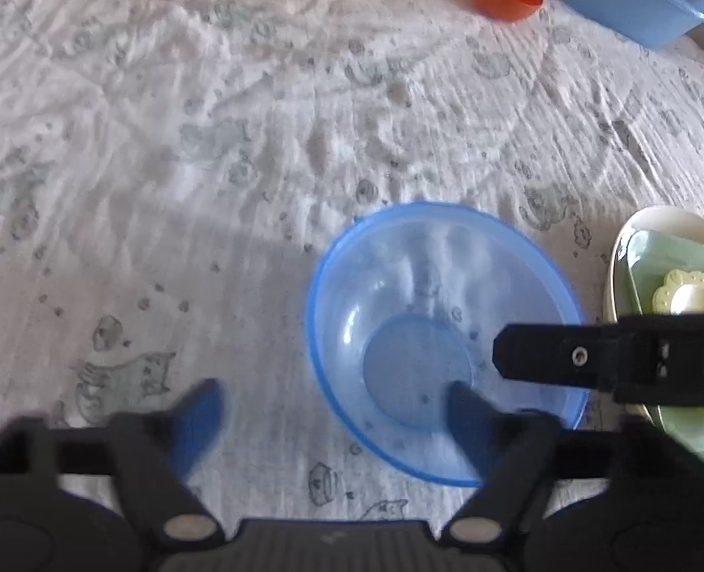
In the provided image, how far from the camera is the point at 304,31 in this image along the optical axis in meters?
0.294

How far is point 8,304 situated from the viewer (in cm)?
17.3

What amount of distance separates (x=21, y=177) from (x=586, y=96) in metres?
0.393

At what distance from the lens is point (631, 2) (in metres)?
0.363

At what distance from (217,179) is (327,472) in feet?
0.467

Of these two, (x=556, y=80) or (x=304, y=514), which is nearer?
(x=304, y=514)

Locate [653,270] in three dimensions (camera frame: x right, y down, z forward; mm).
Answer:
(178, -8, 248)

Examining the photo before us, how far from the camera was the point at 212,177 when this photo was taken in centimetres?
22.2

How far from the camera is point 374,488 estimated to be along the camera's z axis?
0.169m

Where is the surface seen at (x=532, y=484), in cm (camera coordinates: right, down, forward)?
(3.1, 3.4, 7.4)

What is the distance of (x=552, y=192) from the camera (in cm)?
26.7

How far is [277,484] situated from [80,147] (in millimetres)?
191

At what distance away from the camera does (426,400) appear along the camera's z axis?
0.631 feet

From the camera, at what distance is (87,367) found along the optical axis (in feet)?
0.556

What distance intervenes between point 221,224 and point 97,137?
0.091m

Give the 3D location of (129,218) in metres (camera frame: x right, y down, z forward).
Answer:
(-0.101, -0.030, 0.203)

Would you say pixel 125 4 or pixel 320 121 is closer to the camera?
pixel 320 121

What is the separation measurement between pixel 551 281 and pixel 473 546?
5.48 inches

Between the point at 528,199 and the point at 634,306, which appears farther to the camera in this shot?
the point at 528,199

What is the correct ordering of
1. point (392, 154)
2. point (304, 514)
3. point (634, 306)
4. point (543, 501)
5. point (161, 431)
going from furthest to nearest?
1. point (392, 154)
2. point (634, 306)
3. point (304, 514)
4. point (161, 431)
5. point (543, 501)

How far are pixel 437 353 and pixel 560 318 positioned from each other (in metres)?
0.054

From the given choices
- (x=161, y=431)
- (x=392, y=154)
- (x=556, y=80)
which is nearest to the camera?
(x=161, y=431)

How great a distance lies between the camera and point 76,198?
203mm
